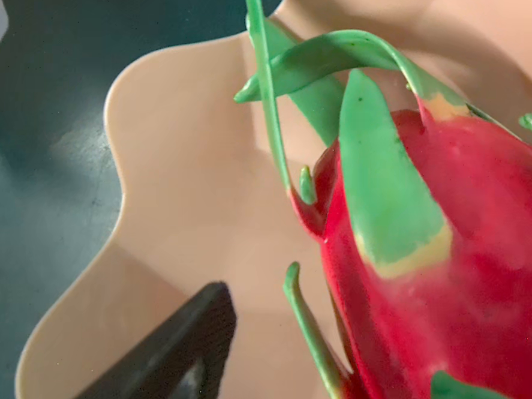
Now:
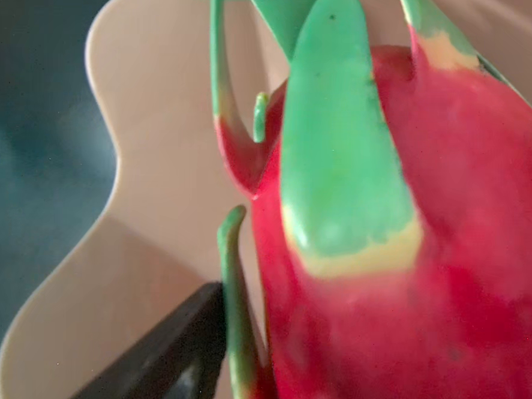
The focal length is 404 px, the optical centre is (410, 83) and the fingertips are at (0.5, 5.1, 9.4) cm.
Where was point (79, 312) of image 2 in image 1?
[83, 322]
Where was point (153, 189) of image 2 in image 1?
[149, 217]
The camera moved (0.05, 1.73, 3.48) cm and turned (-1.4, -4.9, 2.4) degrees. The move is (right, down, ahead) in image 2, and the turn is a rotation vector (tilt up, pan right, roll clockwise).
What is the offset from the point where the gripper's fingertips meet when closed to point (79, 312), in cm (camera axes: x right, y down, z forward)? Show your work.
Same point in image 1: (83, 322)
Lens distortion: small
With the camera's turn undone = (83, 322) rotated by (1.4, 4.9, -2.4) degrees = (150, 307)
Shift in x = 150 − 79 = 71 px
Pixels from centre = 150 − 410 = -260 px
Depth = (focal length × move right − pixels from centre × move ahead) ÷ shift = (404 × 0.05 − (-260) × 3.48) ÷ 71 = (20.2 − (-904.8)) ÷ 71 = 925 ÷ 71 = 13.0 cm
Right of the camera ≈ -10.7 cm
Down from the camera ≈ 6.9 cm
Offset = (right, down, depth) − fingertips = (-10.7, 6.9, 13.0) − (0.5, 5.1, 9.4) = (-11.2, 1.8, 3.6) cm
Between the fingers? no
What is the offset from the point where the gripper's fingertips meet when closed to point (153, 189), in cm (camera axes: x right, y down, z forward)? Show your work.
Same point in image 1: (149, 217)
Lens distortion: small
With the camera's turn undone = (149, 217) rotated by (1.4, 4.9, -2.4) degrees = (202, 209)
Shift in x = 202 − 153 = 49 px
Pixels from centre = 202 − 410 = -208 px
Depth = (focal length × move right − pixels from centre × move ahead) ÷ shift = (404 × 0.05 − (-208) × 3.48) ÷ 49 = (20.2 − (-723.84)) ÷ 49 = 744.04 ÷ 49 = 15.2 cm
Right of the camera ≈ -9.7 cm
Down from the camera ≈ 3.7 cm
Offset = (right, down, depth) − fingertips = (-9.7, 3.7, 15.2) − (0.5, 5.1, 9.4) = (-10.2, -1.4, 5.8) cm
Between the fingers? no
